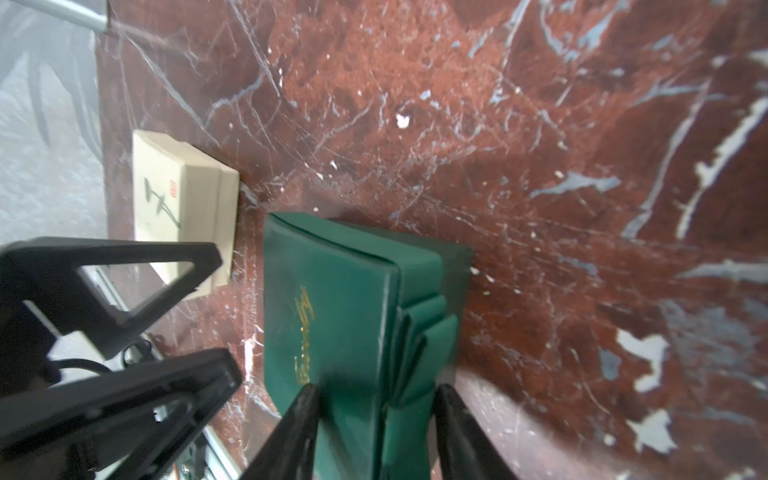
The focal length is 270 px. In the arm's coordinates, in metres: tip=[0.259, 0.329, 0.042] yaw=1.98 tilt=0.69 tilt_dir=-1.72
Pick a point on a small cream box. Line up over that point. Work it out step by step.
Small cream box: pixel (185, 185)
Spot straight below the gripper: (376, 395)
Error right in the image ≈ -0.136 m
Error up in the image ≈ 0.072 m
Image right, in the arm's axes = (cos(yaw), sin(yaw)) = (cos(1.98), sin(1.98)) = (-0.398, 0.917)
Image up, in the arm's axes = (-sin(yaw), cos(yaw)) = (-0.917, -0.398)
Move = error right · image right + error up · image up = -0.136 · (-0.398, 0.917) + 0.072 · (-0.917, -0.398) = (-0.012, -0.153) m
New position = tip + move = (0.259, 0.329) + (-0.012, -0.153) = (0.247, 0.176) m
Distance to move = √((-0.012)² + (-0.153)²) = 0.153 m
Lined up before the move (within 0.02 m)? 0.153 ≥ 0.02, so no
